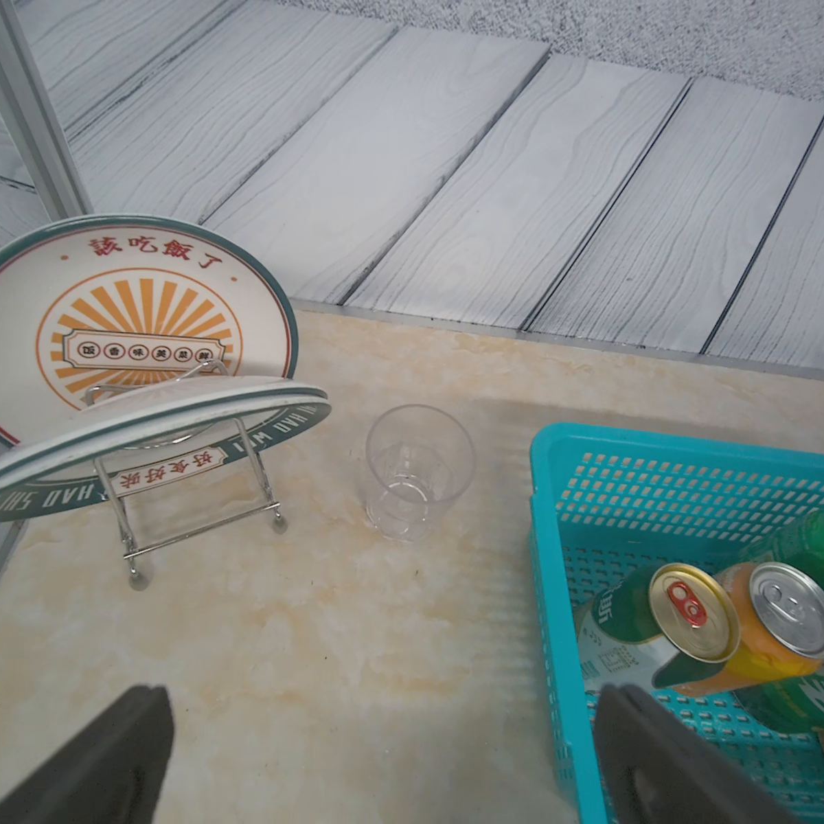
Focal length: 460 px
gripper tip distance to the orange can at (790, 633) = 0.305 m
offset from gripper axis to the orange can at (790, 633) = right 0.246 m, down 0.130 m
